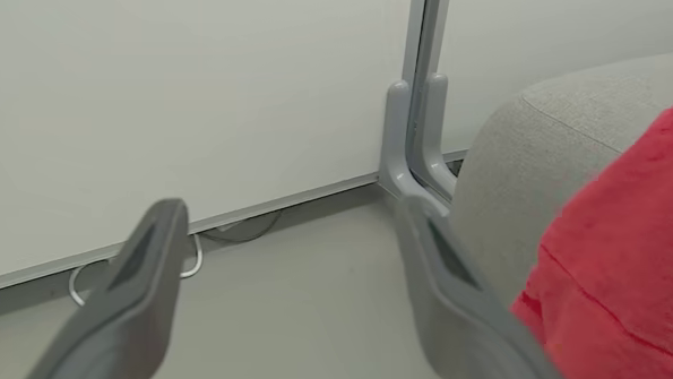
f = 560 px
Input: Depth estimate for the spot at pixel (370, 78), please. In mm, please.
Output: 847 mm
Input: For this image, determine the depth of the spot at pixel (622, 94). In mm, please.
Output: 570 mm
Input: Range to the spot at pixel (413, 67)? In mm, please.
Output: 879 mm
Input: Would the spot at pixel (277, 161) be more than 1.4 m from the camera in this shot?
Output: No
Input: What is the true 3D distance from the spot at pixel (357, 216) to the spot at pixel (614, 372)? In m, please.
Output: 0.786 m
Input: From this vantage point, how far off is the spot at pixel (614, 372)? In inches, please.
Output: 7.6 in
